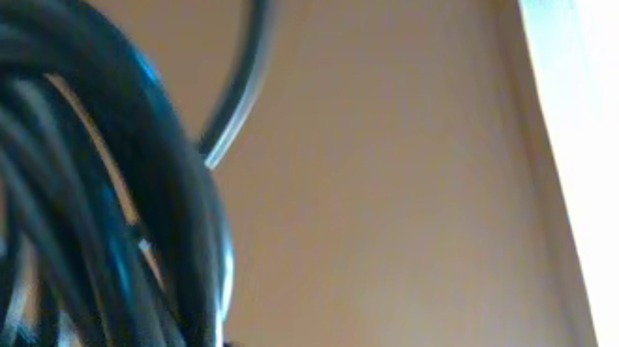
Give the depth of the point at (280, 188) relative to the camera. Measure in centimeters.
Its depth is about 75.7 cm.
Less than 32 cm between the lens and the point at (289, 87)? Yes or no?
no
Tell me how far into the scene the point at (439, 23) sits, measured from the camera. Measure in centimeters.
Approximately 76.3 cm.
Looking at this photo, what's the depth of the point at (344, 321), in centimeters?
Maybe 74.8 cm.
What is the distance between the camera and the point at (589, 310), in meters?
0.711 m from the camera.
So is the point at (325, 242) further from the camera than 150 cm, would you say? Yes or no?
no
